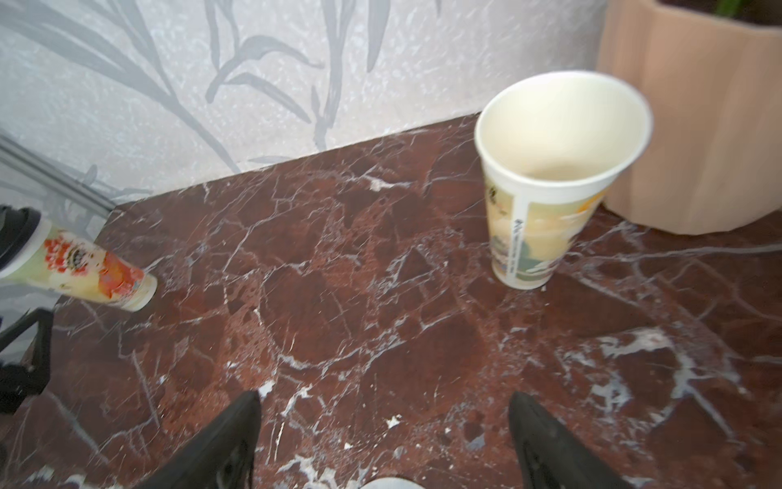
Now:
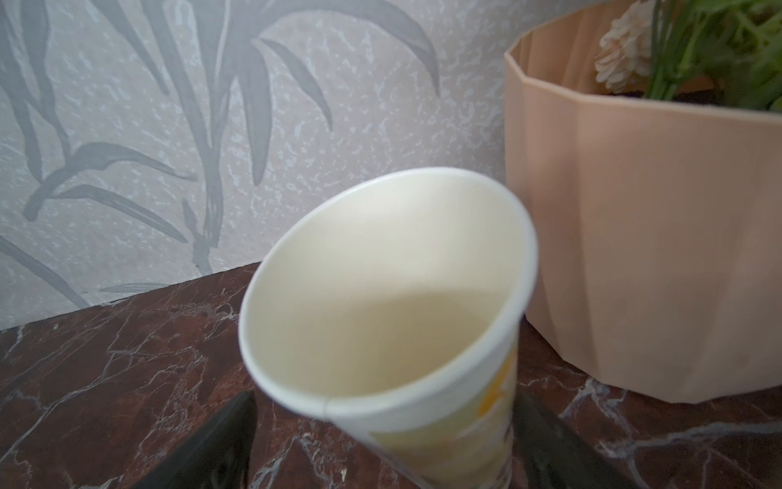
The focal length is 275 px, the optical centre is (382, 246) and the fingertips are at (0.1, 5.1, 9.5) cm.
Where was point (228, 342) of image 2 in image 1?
[355, 194]
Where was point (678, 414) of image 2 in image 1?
[681, 242]
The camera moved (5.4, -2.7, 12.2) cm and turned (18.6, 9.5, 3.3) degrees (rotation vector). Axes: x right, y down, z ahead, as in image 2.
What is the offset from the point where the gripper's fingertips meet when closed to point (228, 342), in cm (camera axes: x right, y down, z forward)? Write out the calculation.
In image 1: (355, 194)
Lens distortion: small
With the camera's turn undone = (355, 194) rotated by (-18.6, -9.5, -3.3) degrees = (307, 287)
Disparity in x = 307 − 228 = 79 px
Pixels from centre = 307 − 382 = -75 px
Depth = (focal length × move right − pixels from centre × move ahead) / disparity = (275 × 5.4 − (-75) × 12.2) / 79 = (1485 − (-915)) / 79 = 2400 / 79 = 30.4 cm
Right of the camera ≈ -17.0 cm
Down from the camera ≈ 9.9 cm
From the fingertips = (right, down, depth) − fingertips = (-17.0, 9.9, 30.4) − (0.1, 5.1, 9.5) = (-17.1, 4.8, 20.9) cm
Between the fingers? no
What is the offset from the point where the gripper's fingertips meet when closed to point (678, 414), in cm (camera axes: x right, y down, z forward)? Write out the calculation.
In image 1: (681, 242)
Lens distortion: small, but non-square pixels can throw off triangulation
Depth ≈ 17.5 cm
Right of the camera ≈ 19.0 cm
Down from the camera ≈ 10.0 cm
From the fingertips = (right, down, depth) − fingertips = (19.0, 10.0, 17.5) − (0.1, 5.1, 9.5) = (18.9, 4.9, 8.0) cm
Between the fingers? no
